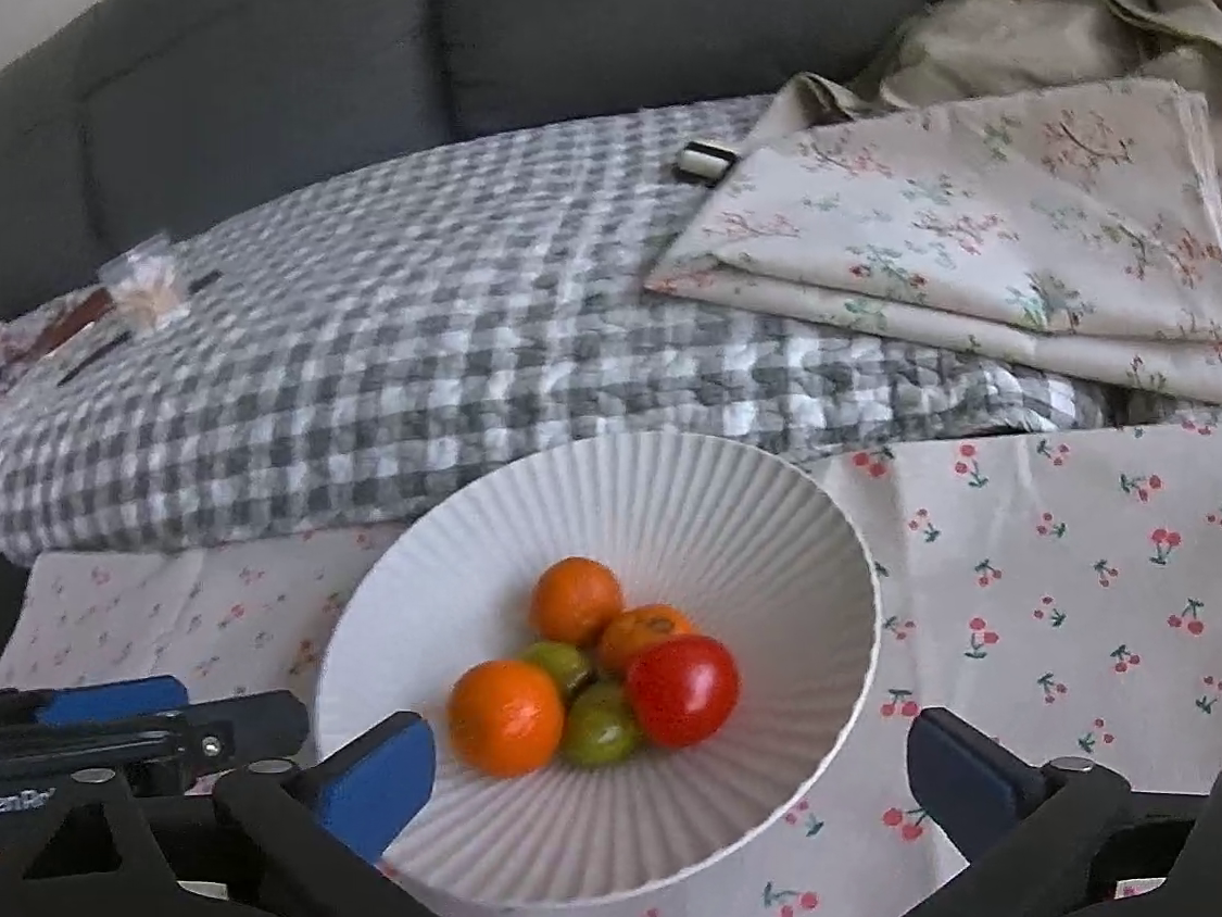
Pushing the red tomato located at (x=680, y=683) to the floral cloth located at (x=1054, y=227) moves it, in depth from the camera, farther
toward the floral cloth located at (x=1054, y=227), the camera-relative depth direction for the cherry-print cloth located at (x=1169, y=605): farther
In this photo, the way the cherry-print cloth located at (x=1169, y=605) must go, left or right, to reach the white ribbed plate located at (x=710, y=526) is left.
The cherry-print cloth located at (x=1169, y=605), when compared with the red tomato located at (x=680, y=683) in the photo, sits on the right.
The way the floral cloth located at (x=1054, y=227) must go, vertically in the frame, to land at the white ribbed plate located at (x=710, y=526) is down.
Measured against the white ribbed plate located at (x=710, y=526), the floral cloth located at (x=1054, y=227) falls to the right in the image.
